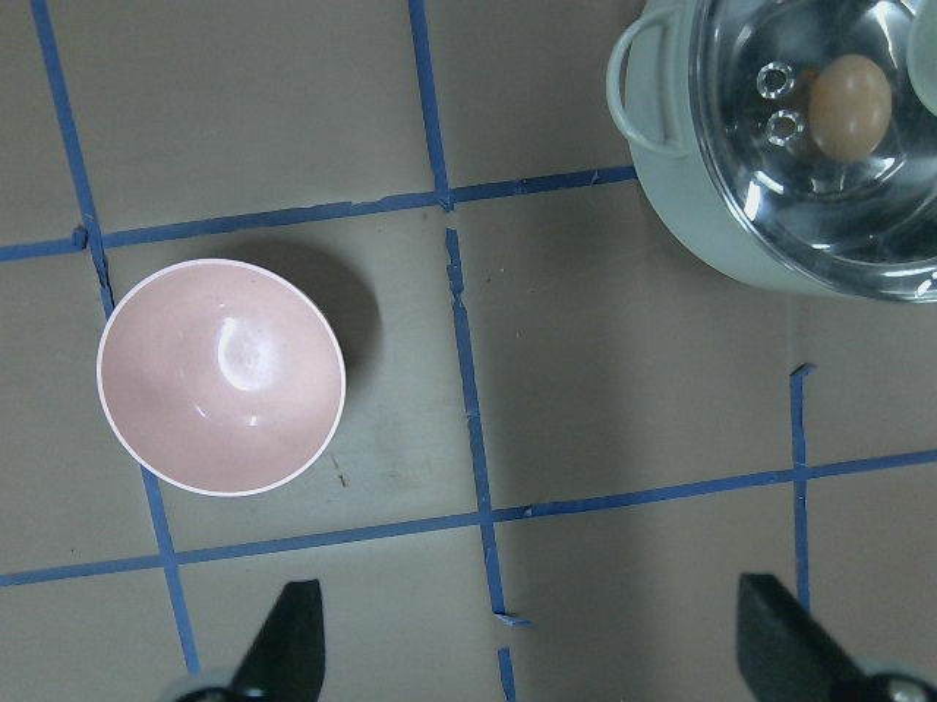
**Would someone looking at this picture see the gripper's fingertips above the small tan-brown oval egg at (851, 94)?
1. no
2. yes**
1.

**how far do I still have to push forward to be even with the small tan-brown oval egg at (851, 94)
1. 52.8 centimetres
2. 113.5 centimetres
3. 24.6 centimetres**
3.

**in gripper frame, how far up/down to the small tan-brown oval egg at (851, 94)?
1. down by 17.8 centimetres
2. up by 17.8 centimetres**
2.

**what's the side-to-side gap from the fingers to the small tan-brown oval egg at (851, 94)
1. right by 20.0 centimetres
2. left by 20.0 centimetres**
1.

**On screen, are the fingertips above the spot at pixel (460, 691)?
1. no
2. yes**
2.

